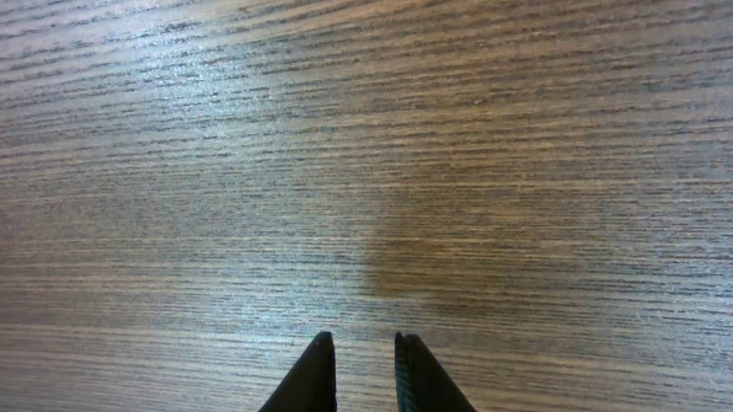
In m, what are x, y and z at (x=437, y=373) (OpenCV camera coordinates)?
(0.013, 0.030, 0.071)

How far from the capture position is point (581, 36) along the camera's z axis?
0.257ft

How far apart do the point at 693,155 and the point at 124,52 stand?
0.445ft

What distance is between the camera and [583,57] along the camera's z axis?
0.079 m

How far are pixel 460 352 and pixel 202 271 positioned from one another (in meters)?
0.079

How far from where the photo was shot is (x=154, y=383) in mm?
143

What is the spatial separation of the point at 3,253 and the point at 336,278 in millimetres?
122

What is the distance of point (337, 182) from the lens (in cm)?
10.1

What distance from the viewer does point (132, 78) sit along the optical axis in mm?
106

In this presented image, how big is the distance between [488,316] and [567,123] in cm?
5.1

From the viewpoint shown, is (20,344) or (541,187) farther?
(20,344)

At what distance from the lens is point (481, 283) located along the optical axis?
10.1 cm

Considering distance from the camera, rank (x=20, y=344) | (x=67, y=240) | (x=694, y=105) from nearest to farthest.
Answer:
(x=694, y=105), (x=67, y=240), (x=20, y=344)

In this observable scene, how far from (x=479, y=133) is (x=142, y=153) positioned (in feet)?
0.301

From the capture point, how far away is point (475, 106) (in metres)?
0.088

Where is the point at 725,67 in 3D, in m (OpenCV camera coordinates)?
(0.069, -0.027, 0.074)

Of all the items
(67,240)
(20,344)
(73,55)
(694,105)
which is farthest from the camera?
(20,344)

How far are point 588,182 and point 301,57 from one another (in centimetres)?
7.1

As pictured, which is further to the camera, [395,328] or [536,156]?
[395,328]

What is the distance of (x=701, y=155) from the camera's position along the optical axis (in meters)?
0.080

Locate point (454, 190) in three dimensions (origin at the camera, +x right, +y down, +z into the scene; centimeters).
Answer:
(2.1, -0.4, 9.5)

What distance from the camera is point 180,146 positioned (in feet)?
0.358

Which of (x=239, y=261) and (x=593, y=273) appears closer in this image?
(x=593, y=273)
